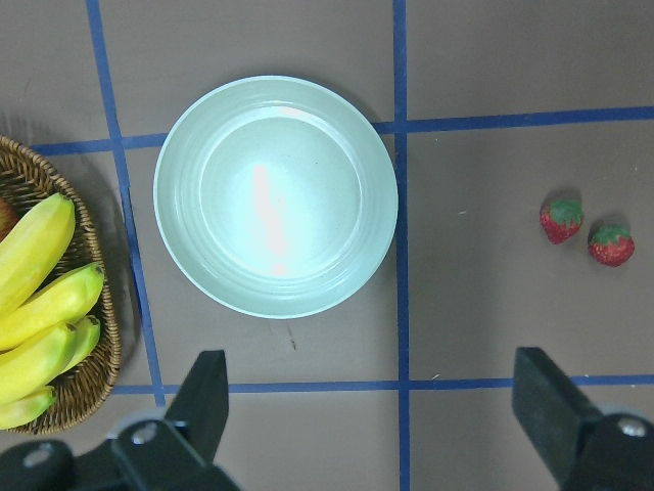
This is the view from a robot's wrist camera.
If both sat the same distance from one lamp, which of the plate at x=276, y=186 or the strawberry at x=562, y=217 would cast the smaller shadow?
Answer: The strawberry
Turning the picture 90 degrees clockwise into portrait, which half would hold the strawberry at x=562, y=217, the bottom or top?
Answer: Bottom
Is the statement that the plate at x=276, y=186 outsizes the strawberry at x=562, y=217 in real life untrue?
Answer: No
